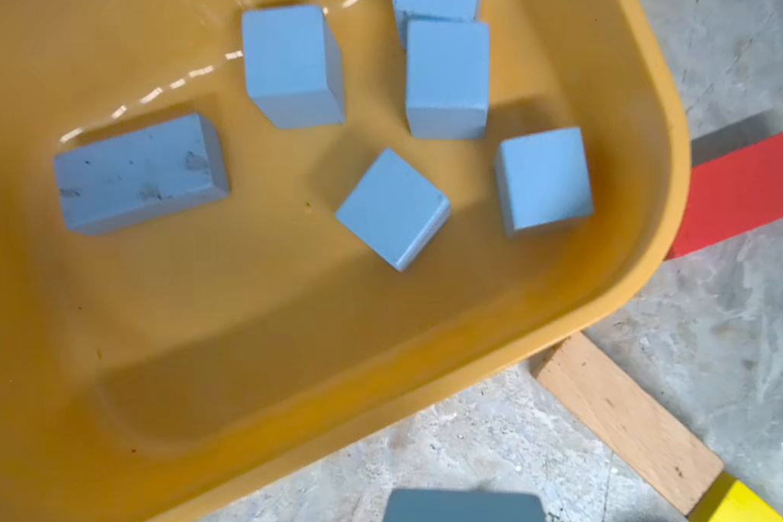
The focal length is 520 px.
1. Dragging a cursor across the photo from the left edge to the right edge, which would it pass first, the light blue cube at 292,51 or the blue block at 153,172?
the blue block
2. Suppose the frame were flipped horizontally; would the blue block at 153,172 then be rightward of the light blue cube at 292,51?
yes
3. If something struck the yellow tray at 113,380 on its left as seen in the photo, would the yellow tray at 113,380 move toward the middle or the edge of the frame?
the middle
4. Suppose a robot must pull the yellow tray at 113,380, not push it, so it ends up further off-centre in the image. Which side of the yellow tray at 113,380 should the gripper hold, right or left?
left
